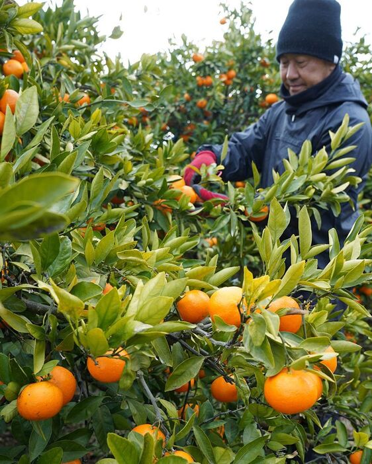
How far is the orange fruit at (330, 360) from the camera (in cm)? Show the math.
Edges: (331, 347), (331, 373)
Physical size ≈ 4.9 cm
Size in the image = 373 - 347 = 26 px
Focal length ≈ 420 px
Distance from the camera = focal length × physical size / size in the image = 420 × 4.9 / 26 = 79.2 cm
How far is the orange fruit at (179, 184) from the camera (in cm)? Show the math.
Edges: (171, 187), (184, 181)
Physical size ≈ 5.5 cm
Size in the image = √((184 - 171)² + (187 - 181)²) = 14 px
Distance from the camera = focal length × physical size / size in the image = 420 × 5.5 / 14 = 165.0 cm
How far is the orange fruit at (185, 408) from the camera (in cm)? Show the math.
Edges: (177, 414), (199, 407)
Physical size ≈ 6.1 cm
Size in the image = √((199 - 177)² + (414 - 407)²) = 23 px
Distance from the camera = focal length × physical size / size in the image = 420 × 6.1 / 23 = 111.4 cm
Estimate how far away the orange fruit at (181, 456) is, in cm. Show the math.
Edges: (165, 453), (194, 461)
Physical size ≈ 5.4 cm
Size in the image = √((194 - 165)² + (461 - 453)²) = 30 px
Distance from the camera = focal length × physical size / size in the image = 420 × 5.4 / 30 = 75.6 cm
